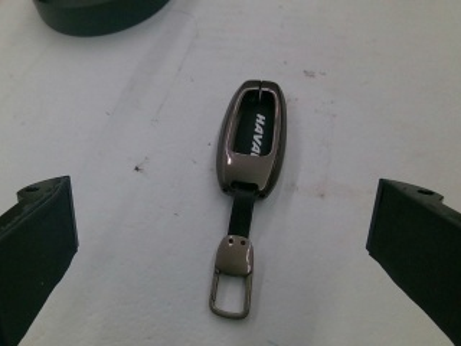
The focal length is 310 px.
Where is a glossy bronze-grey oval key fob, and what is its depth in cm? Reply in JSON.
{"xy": [252, 134], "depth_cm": 19.9}
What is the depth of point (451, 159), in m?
0.192
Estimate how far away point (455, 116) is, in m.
0.205
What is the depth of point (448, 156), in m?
0.193
